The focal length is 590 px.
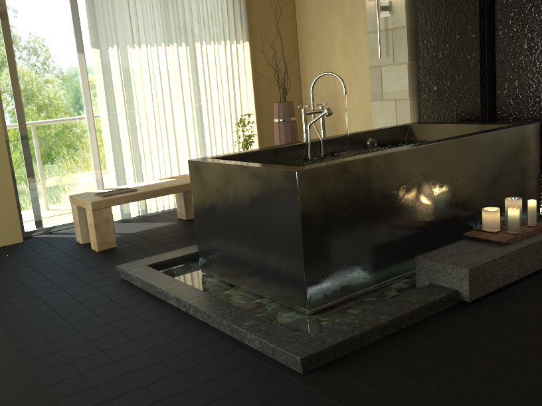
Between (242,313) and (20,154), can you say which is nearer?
(242,313)

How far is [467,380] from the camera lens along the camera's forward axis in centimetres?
224

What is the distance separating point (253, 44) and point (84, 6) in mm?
1803

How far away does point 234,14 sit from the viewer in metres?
6.12

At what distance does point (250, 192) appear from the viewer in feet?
10.3

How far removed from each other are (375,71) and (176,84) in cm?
194

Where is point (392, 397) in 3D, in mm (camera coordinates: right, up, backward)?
(444, -714, -2167)

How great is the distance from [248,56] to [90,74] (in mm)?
1686

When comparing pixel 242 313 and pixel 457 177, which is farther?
pixel 457 177

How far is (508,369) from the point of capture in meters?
2.30

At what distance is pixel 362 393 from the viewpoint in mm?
2217

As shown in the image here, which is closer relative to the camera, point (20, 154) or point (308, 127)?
point (308, 127)

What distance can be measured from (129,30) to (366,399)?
436 cm

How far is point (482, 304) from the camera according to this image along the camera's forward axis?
2934 mm

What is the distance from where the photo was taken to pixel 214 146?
20.3ft

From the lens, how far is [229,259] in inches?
136

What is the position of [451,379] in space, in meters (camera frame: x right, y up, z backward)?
(0.69, -0.67, -2.26)

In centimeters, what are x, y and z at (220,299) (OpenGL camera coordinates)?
(-26, -51, -309)

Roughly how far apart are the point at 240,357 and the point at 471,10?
3.38 metres

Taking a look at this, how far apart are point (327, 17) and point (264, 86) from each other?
99cm

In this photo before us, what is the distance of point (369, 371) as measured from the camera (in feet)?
7.79

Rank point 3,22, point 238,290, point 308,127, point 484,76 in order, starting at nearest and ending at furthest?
1. point 238,290
2. point 308,127
3. point 484,76
4. point 3,22

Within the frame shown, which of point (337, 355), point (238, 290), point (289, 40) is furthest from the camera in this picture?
point (289, 40)
